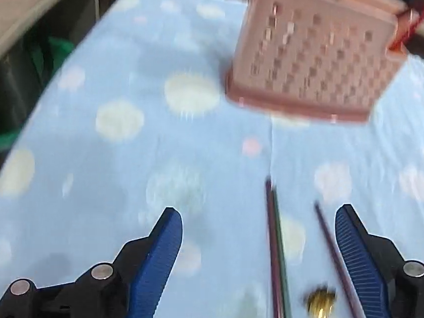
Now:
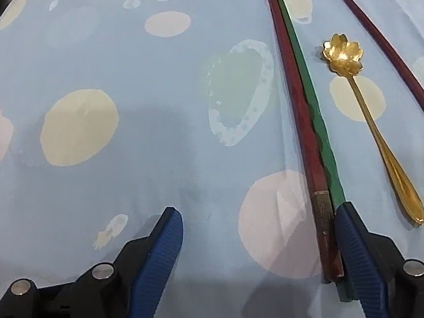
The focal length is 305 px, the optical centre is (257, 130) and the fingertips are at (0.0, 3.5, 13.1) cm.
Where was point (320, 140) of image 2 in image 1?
out of view
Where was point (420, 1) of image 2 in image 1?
[402, 213]
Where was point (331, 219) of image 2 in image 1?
out of view
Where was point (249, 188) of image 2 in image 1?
out of view
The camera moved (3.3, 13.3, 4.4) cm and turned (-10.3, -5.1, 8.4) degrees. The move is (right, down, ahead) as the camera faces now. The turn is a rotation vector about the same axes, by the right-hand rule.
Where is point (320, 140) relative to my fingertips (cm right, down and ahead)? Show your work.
In image 1: out of view, so can't triangulate
Depth ≈ 14.5 cm
Right of the camera = (x - centre x) * depth / focal length = (320 - 257) * 14.5 / 305 = 3.0 cm
Down from the camera = (y - centre y) * depth / focal length = (140 - 130) * 14.5 / 305 = 0.5 cm
From the fingertips = (right, down, depth) - fingertips = (3.0, 0.5, 14.5) - (0.0, 3.5, 13.1) = (3.0, -3.0, 1.4) cm
Would closing now pinch that exact spot? no
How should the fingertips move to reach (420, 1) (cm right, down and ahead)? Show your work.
In image 1: (402, 213)
Lens distortion: too large to triangulate
Depth ≈ 23.7 cm
Right of the camera ≈ 15.3 cm
Down from the camera ≈ -12.0 cm
From the fingertips = (right, down, depth) - fingertips = (15.3, -12.0, 23.7) - (0.0, 3.5, 13.1) = (15.3, -15.5, 10.6) cm
Would closing now pinch that exact spot? no
